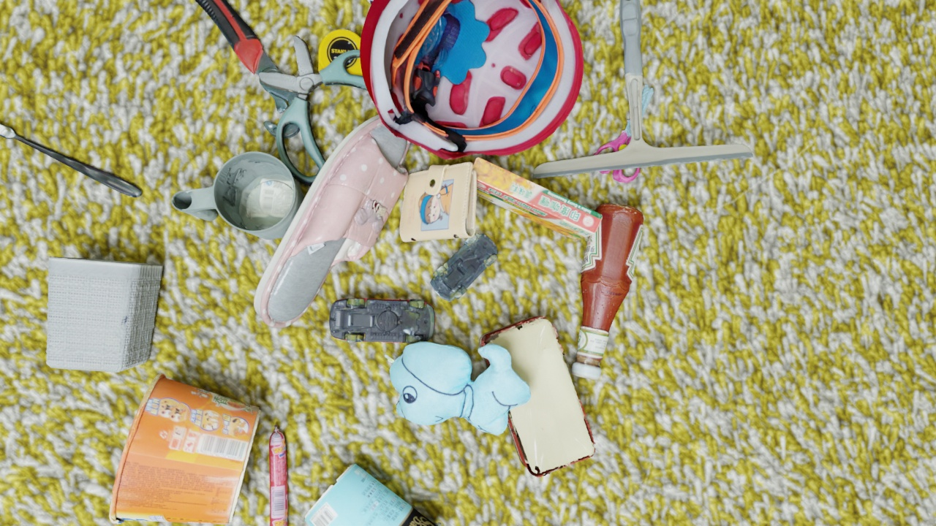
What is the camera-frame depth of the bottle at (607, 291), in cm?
79.0
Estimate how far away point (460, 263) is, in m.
0.770
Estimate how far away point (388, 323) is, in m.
0.746
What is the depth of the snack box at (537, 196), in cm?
77.7
